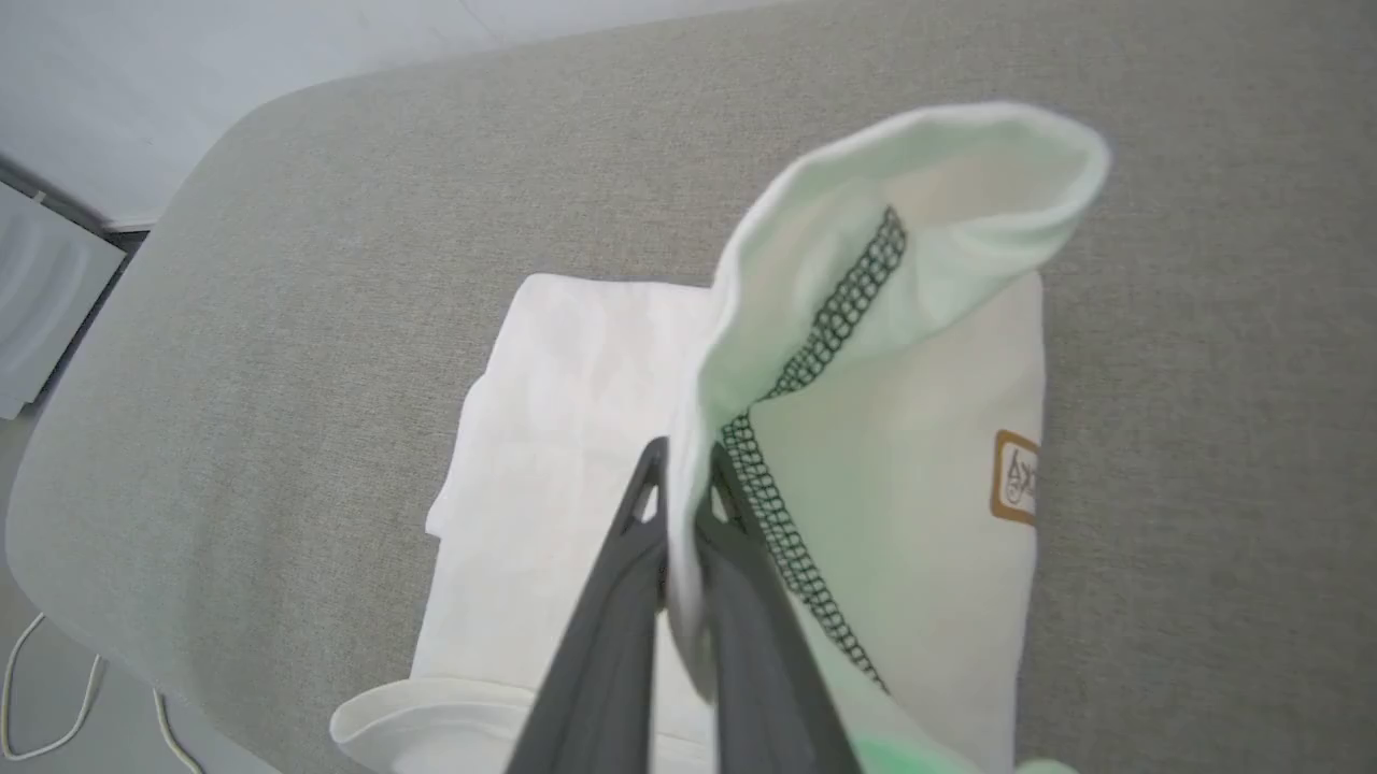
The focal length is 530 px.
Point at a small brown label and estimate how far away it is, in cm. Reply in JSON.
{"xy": [1018, 479], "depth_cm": 14.6}
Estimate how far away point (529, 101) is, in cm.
33.2
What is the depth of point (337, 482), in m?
0.248
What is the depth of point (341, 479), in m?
0.248
